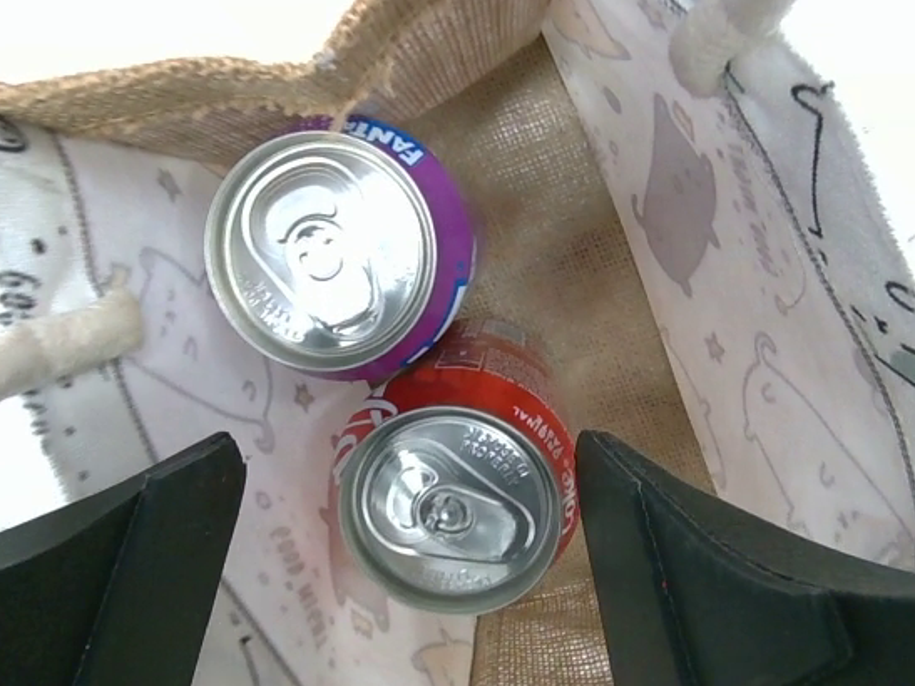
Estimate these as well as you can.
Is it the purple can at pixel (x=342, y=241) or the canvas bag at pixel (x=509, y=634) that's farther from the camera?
The more distant is the canvas bag.

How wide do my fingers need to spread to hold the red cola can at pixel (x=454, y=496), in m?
Around 0.062 metres across.

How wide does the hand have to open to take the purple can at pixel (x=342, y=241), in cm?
5.9 centimetres

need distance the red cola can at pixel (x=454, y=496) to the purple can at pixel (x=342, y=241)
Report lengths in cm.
About 6.3 centimetres apart.

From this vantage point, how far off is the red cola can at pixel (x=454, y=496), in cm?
About 15.2 centimetres.

